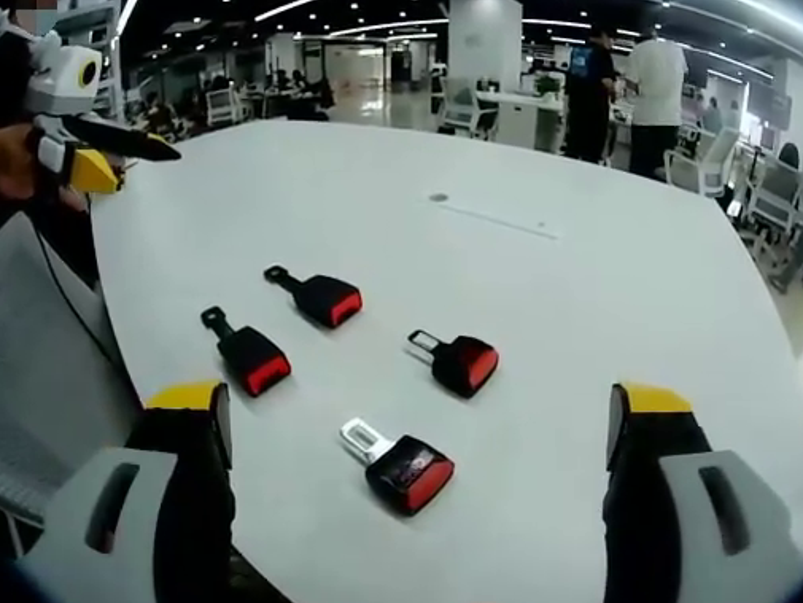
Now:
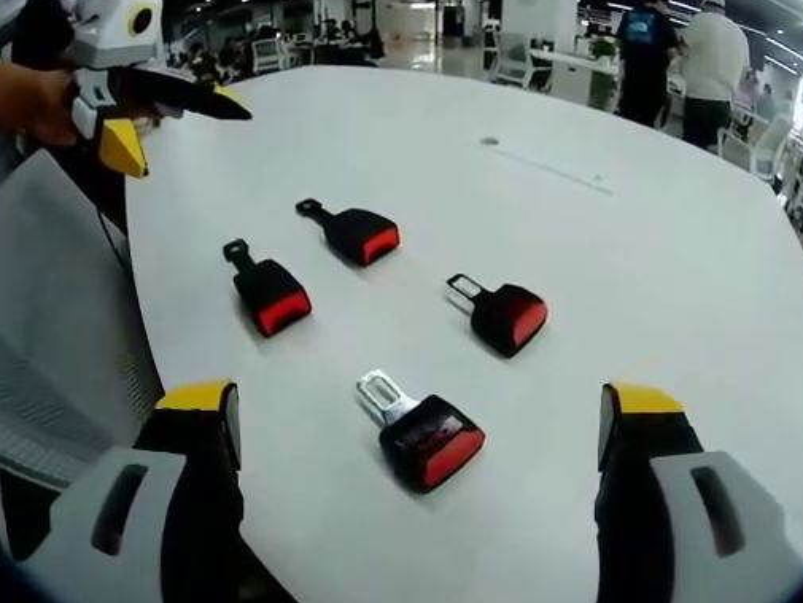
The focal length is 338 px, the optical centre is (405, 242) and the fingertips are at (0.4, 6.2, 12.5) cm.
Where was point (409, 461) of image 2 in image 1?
[393, 491]
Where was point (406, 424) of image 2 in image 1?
[386, 461]
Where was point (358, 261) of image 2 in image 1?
[327, 324]
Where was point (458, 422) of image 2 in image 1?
[430, 455]
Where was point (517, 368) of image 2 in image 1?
[476, 407]
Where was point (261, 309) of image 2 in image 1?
[247, 372]
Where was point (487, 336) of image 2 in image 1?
[447, 382]
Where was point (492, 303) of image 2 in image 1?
[449, 353]
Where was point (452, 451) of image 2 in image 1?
[428, 479]
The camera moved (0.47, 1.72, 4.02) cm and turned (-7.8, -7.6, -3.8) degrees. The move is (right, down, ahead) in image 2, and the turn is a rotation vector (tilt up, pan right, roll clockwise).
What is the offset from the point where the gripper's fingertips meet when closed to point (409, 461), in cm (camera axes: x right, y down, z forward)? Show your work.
Same point in image 1: (393, 491)
Lens distortion: too large to triangulate
Depth by eye ≈ 15.7 cm
Right of the camera ≈ 0.2 cm
Down from the camera ≈ 12.0 cm
Offset = (right, down, depth) - fingertips = (0.2, 12.0, 15.7) - (0.4, 6.2, 12.5) = (-0.2, 5.8, 3.2) cm
Between the fingers? no
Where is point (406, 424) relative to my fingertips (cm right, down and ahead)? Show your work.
Same point in image 1: (386, 461)
Lens distortion: too large to triangulate
Depth by eye ≈ 17.5 cm
Right of the camera ≈ 0.0 cm
Down from the camera ≈ 10.5 cm
Offset = (right, down, depth) - fingertips = (0.0, 10.5, 17.5) - (0.4, 6.2, 12.5) = (-0.4, 4.3, 5.0) cm
Between the fingers? no
